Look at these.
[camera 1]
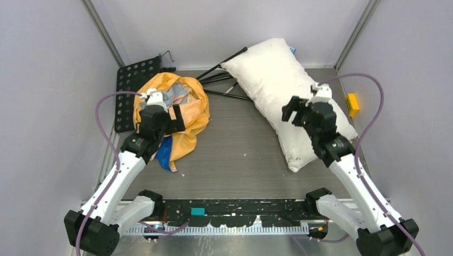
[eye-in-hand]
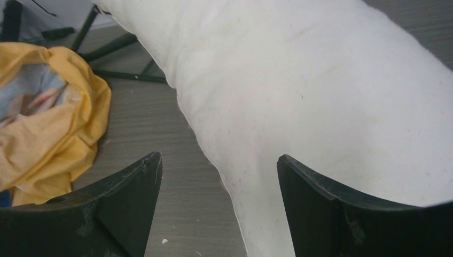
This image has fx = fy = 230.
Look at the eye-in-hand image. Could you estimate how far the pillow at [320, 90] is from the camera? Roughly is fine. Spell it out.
Two hundred sixteen millimetres.
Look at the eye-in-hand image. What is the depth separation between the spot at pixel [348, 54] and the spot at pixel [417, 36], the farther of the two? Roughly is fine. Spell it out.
One hundred eighty-five millimetres.
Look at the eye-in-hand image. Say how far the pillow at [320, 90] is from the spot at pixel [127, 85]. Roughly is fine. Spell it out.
Four hundred forty-seven millimetres.
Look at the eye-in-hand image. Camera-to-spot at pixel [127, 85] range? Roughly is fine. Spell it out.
Five hundred thirty millimetres.
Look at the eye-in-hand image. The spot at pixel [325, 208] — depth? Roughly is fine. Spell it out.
Eighty-two millimetres.
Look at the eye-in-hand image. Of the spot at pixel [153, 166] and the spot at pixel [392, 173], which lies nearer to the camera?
The spot at pixel [153, 166].
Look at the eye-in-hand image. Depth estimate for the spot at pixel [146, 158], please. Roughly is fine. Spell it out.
One hundred thirty-one millimetres.
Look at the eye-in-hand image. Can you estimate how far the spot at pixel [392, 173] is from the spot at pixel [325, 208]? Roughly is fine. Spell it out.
One hundred forty-three millimetres.
